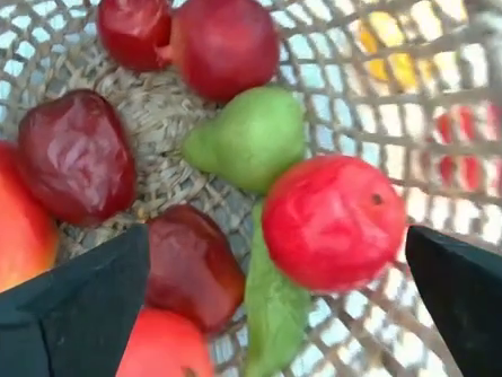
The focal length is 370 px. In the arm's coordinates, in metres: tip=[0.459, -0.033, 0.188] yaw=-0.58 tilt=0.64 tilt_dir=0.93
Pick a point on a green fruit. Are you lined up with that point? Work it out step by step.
Green fruit: at (244, 146)
Where the gripper would land if lowered straight down: (258, 260)
Gap right in the picture ≈ -0.011 m
Gap up in the picture ≈ 0.071 m
Picture right, in the arm's axes = (cos(yaw), sin(yaw)) = (cos(-0.58), sin(-0.58)) = (0.836, -0.548)
Picture up, in the arm's axes = (-sin(yaw), cos(yaw)) = (0.548, 0.836)
Move = gap right × picture right + gap up × picture up = -0.011 × (0.836, -0.548) + 0.071 × (0.548, 0.836) = (0.030, 0.065) m
Target = tip + move = (0.459, -0.033) + (0.030, 0.065) = (0.489, 0.032) m
Distance to move = √(0.030² + 0.065²) = 0.072 m
Lined up (within 0.02 m)? 0.072 ≥ 0.02, so no
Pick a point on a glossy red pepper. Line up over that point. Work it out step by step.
Glossy red pepper: at (76, 156)
Where the gripper would land if lowered straight down: (258, 260)
Gap right in the picture ≈ -0.116 m
Gap up in the picture ≈ 0.063 m
Picture right, in the arm's axes = (cos(yaw), sin(yaw)) = (cos(-0.58), sin(-0.58)) = (0.836, -0.548)
Picture up, in the arm's axes = (-sin(yaw), cos(yaw)) = (0.548, 0.836)
Move = gap right × picture right + gap up × picture up = -0.116 × (0.836, -0.548) + 0.063 × (0.548, 0.836) = (-0.062, 0.116) m
Target = tip + move = (0.459, -0.033) + (-0.062, 0.116) = (0.397, 0.083) m
Distance to move = √((-0.062)² + 0.116²) = 0.132 m
Already lined up (within 0.02 m)? 0.132 ≥ 0.02, so no
